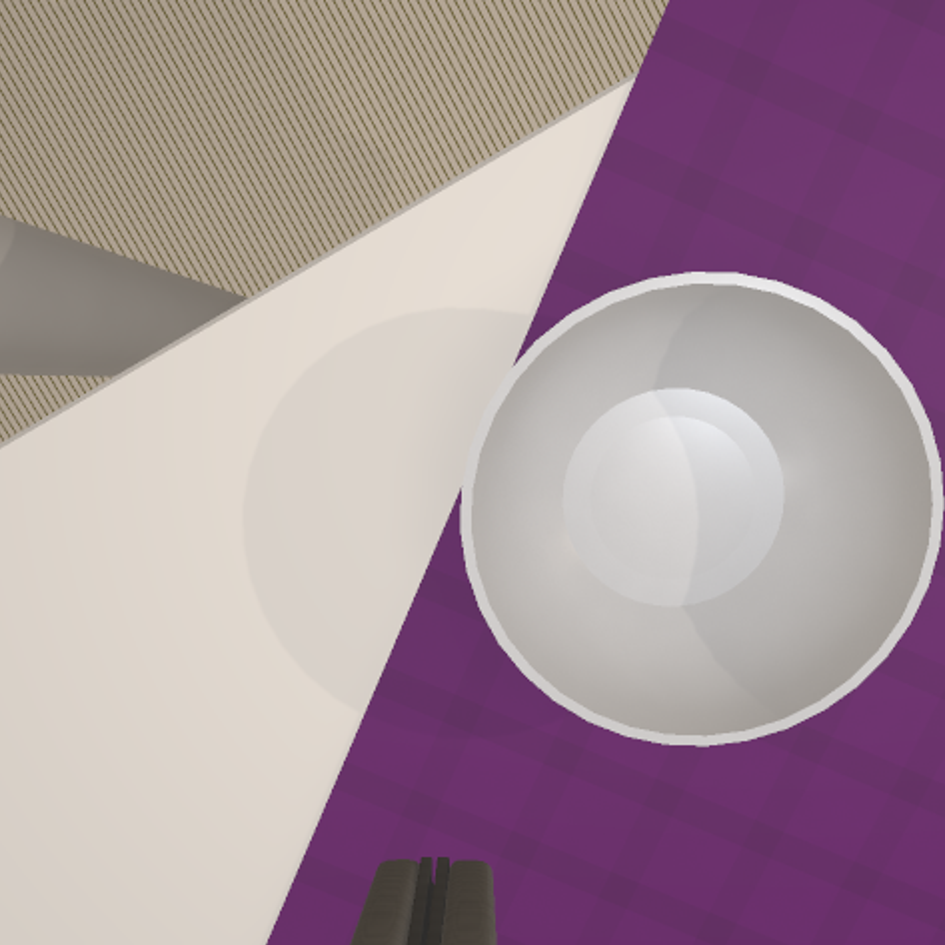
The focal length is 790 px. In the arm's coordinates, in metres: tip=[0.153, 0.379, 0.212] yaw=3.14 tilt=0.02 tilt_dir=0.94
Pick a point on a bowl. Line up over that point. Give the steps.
Bowl: at (702, 508)
Spot straight below the gripper: (470, 626)
Gap right in the image ≈ 0.074 m
Gap up in the image ≈ 0.039 m
Image right, in the arm's axes = (cos(yaw), sin(yaw)) = (cos(3.14), sin(3.14)) = (-1.000, 0.002)
Image up, in the arm's axes = (-sin(yaw), cos(yaw)) = (-0.002, -1.000)
Move = gap right × image right + gap up × image up = 0.074 × (-1.000, 0.002) + 0.039 × (-0.002, -1.000) = (-0.074, -0.039) m
Target = tip + move = (0.153, 0.379) + (-0.074, -0.039) = (0.079, 0.340) m
Distance to move = √((-0.074)² + (-0.039)²) = 0.084 m
Lined up to begin with (within 0.02 m)? 0.084 ≥ 0.02, so no
